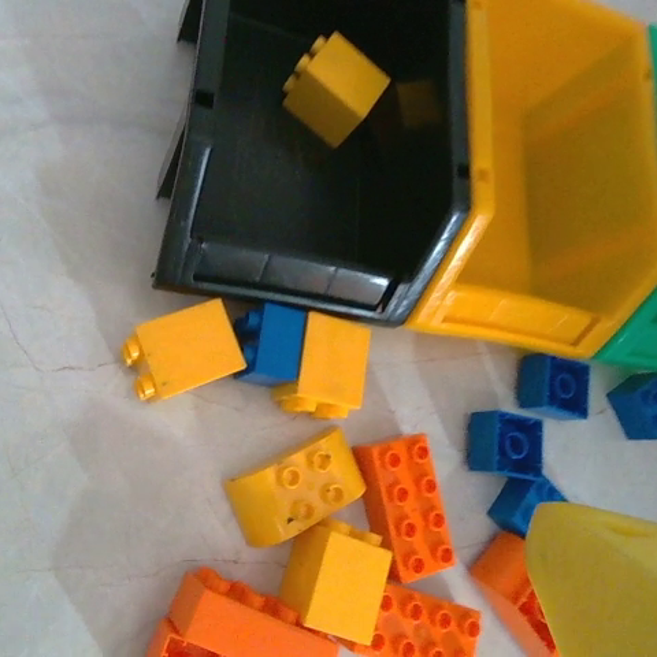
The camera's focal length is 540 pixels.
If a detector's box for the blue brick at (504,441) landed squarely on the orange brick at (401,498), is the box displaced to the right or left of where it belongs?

Left

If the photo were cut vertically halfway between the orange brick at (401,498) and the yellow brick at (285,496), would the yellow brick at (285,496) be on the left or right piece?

Left

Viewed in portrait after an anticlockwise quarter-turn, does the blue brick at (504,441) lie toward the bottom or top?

Top

